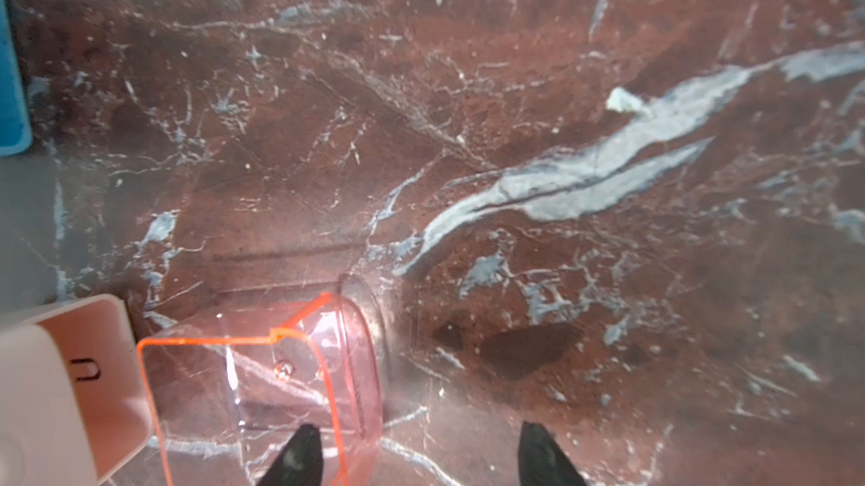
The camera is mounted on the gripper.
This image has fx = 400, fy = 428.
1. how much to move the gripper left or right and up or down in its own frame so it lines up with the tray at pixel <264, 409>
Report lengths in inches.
Left by 2.2 inches, down by 1.3 inches.
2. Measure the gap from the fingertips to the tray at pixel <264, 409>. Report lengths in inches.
Approximately 3.0 inches.
